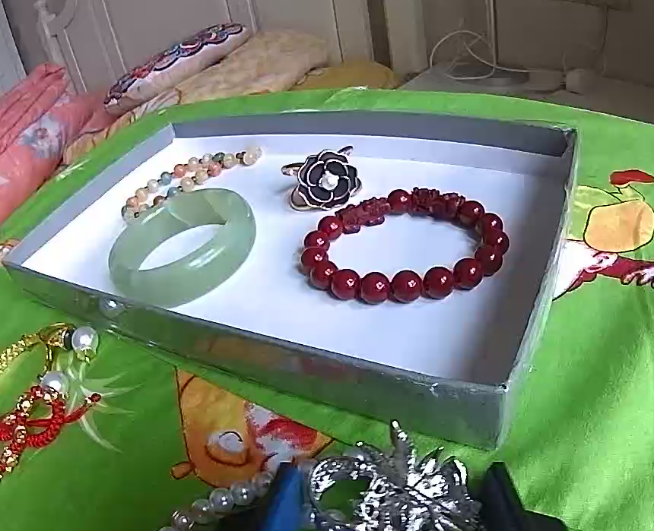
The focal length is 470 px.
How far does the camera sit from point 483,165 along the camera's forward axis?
242mm

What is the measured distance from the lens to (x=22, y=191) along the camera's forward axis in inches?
38.38

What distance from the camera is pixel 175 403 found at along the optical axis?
165mm

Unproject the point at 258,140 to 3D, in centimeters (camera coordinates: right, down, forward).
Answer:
(-4.9, -8.8, 31.6)

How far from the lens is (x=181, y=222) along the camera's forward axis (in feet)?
0.839

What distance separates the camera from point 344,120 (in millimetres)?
278

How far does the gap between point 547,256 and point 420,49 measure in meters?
0.929

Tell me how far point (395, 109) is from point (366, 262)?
0.609ft

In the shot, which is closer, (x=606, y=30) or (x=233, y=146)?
(x=233, y=146)

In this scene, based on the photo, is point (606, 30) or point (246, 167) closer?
point (246, 167)

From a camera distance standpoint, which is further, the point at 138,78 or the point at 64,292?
the point at 138,78

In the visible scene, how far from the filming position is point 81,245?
28.8 centimetres

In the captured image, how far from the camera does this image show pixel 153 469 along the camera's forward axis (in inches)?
5.67

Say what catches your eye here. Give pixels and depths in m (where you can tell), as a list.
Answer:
- pastel bead bracelet (188, 172)
- silver leaf brooch (409, 507): 0.104 m
- jade bangle (185, 248)
- pearl necklace (196, 522)
- black flower ring (325, 180)
- dark red bead bracelet (409, 244)

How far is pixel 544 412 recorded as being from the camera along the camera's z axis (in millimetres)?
126

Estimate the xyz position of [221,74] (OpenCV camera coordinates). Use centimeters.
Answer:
(-22.6, -40.5, 91.2)

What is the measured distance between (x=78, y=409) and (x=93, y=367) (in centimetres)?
2.4

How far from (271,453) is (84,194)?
243 mm
